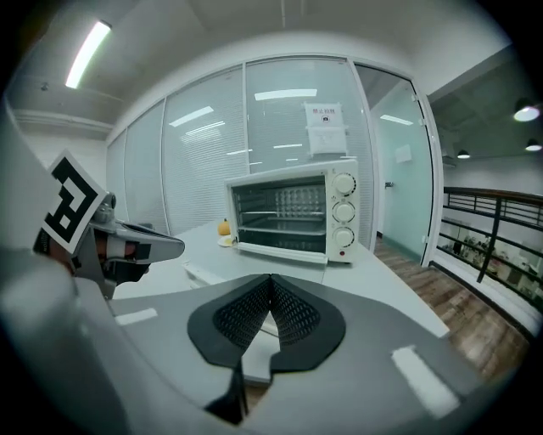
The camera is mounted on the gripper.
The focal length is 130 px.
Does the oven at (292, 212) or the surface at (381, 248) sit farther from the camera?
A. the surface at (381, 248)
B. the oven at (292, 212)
A. the surface at (381, 248)

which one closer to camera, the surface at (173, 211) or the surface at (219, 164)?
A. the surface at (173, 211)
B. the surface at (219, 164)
B. the surface at (219, 164)

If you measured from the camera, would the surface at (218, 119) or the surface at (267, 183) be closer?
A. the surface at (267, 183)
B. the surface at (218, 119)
A. the surface at (267, 183)

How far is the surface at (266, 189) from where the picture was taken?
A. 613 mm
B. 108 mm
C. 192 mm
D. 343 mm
A. 613 mm

